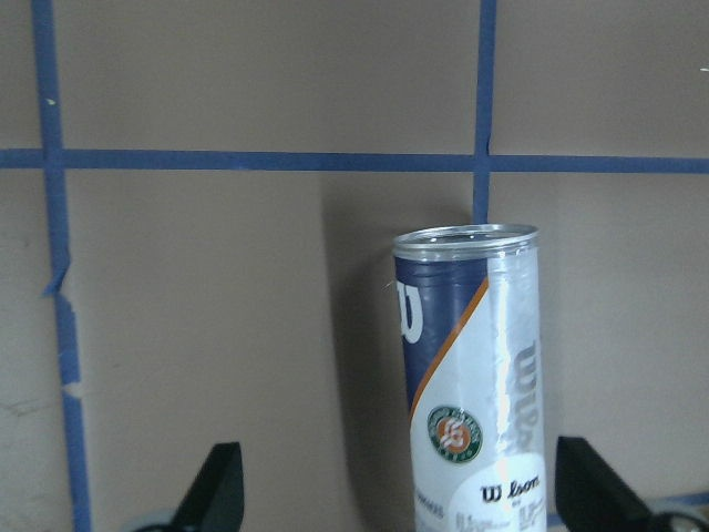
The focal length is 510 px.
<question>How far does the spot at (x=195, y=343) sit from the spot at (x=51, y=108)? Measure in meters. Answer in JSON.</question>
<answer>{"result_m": 0.142}</answer>
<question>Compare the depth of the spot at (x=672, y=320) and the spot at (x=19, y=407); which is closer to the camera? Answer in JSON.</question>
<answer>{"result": "spot at (x=19, y=407)"}</answer>
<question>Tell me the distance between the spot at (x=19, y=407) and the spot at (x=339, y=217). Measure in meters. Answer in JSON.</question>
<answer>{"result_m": 0.202}</answer>
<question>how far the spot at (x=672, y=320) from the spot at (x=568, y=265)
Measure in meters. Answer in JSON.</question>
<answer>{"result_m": 0.090}</answer>
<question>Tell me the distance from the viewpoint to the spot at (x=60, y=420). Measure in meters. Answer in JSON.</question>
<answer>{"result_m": 0.280}</answer>
